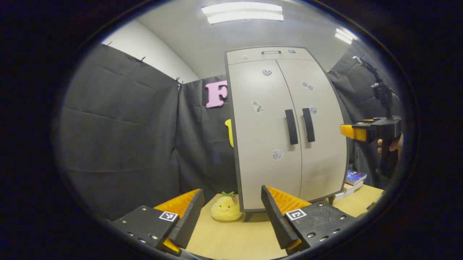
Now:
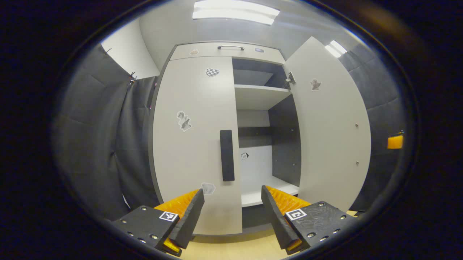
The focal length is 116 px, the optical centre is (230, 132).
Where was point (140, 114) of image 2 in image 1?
[200, 112]
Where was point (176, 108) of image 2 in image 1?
[249, 99]
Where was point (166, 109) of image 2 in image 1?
[241, 101]
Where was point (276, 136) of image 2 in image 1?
hidden
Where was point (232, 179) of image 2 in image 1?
[295, 146]
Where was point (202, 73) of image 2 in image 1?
[260, 74]
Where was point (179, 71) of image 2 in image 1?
[241, 73]
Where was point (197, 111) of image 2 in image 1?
[264, 100]
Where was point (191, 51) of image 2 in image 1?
[242, 56]
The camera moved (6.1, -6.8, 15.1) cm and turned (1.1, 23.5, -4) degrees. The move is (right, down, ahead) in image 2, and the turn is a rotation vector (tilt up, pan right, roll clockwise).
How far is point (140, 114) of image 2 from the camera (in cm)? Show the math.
Match in image 1: (200, 112)
Lens distortion: too large to triangulate
Depth by eye ≈ 75.0 cm
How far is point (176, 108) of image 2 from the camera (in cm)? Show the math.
Match in image 1: (249, 99)
Lens distortion: too large to triangulate
Depth by eye ≈ 33.0 cm
